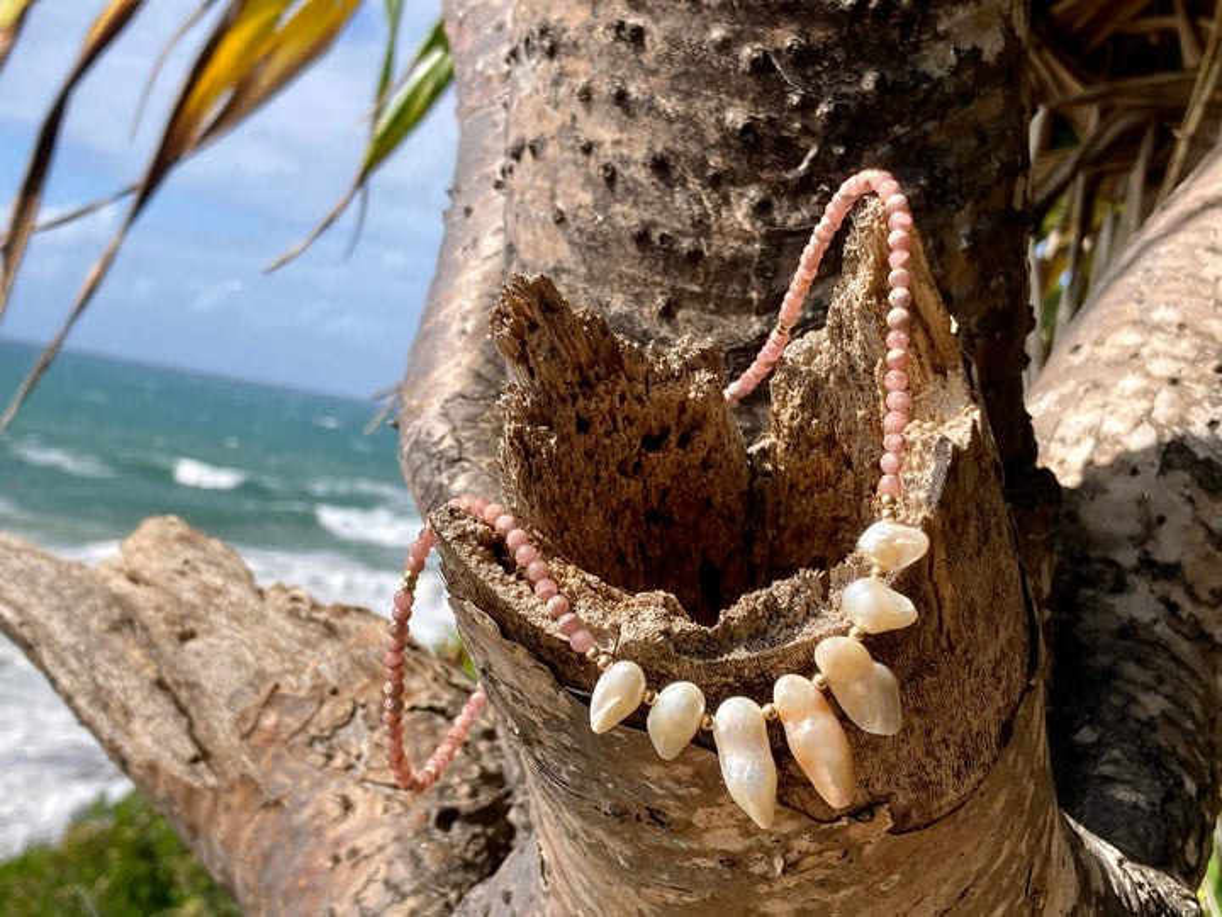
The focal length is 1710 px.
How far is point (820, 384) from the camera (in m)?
0.369
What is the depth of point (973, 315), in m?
0.449
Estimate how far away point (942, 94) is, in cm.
42.3
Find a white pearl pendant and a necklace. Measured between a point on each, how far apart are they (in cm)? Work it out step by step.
White pearl pendant: at (745, 758), depth: about 29.7 cm
Necklace: at (790, 690), depth: about 30.4 cm
Offset across the image: about 1.4 cm
Depth offset = 30.4 - 29.7 = 0.7 cm
Total distance = sqrt(offset across the image^2 + depth offset^2) = sqrt(1.4^2 + 0.7^2) = 1.6 cm
